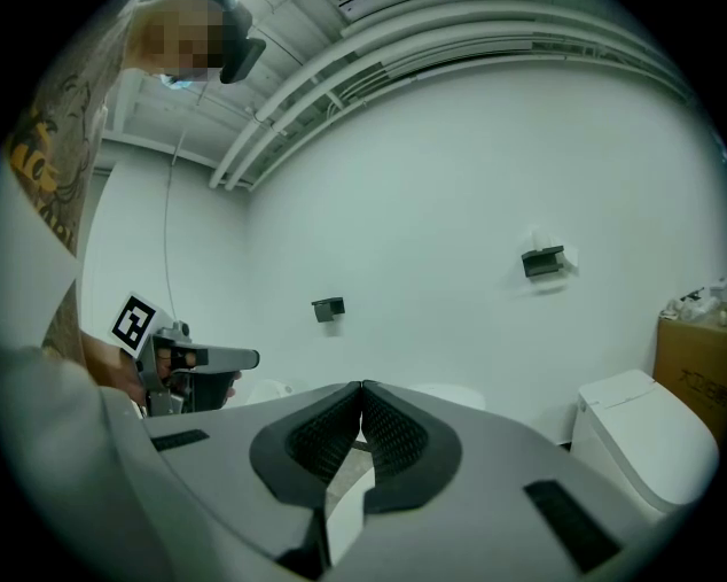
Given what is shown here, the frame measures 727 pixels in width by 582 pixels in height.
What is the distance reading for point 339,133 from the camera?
1132 mm

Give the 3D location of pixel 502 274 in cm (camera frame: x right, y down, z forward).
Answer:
(62.7, -7.3, 65.4)

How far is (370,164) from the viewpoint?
986 millimetres

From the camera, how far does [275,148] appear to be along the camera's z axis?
1.576 metres

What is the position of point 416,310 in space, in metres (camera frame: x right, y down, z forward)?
(0.269, 0.099, 0.848)

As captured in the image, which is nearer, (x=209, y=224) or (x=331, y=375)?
(x=331, y=375)

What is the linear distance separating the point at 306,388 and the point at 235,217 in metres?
1.953

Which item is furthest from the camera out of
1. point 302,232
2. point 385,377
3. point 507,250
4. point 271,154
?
point 271,154

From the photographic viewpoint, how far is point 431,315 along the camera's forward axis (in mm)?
810

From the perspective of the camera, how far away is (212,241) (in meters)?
1.379

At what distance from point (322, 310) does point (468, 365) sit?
2.748ft

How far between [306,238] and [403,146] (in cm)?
91.5

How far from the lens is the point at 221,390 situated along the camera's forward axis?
6.53 inches

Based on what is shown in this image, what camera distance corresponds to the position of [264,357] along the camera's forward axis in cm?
151.1

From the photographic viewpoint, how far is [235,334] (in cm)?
141.8

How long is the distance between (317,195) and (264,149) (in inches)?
51.17

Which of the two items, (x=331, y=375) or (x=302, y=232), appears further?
(x=302, y=232)

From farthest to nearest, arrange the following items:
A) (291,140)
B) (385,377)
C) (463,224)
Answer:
(291,140), (385,377), (463,224)

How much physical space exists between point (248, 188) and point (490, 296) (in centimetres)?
250.6

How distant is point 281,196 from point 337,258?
99.4 centimetres

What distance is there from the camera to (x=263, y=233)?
61.39 inches

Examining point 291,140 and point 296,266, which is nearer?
point 296,266

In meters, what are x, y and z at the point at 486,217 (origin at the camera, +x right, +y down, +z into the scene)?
(0.586, -0.350, 0.685)
